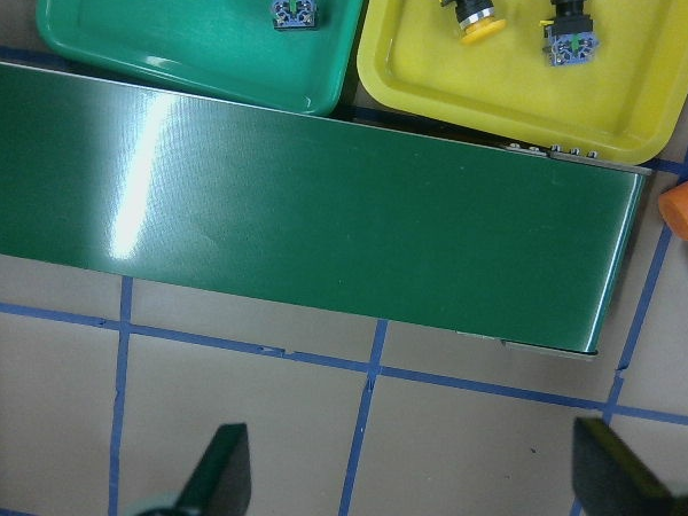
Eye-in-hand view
In the photo, does the shallow green plastic tray at <161, 23> appear to the left of the hand? (yes/no) Yes.
Does the TCP fall short of the shallow green plastic tray at <161, 23> after 10 centimeters along its heading? (yes/no) Yes.
in gripper-cam coordinates, is the shallow green plastic tray at <161, 23> an up move or a down move? It has to go up to point at the shallow green plastic tray at <161, 23>.
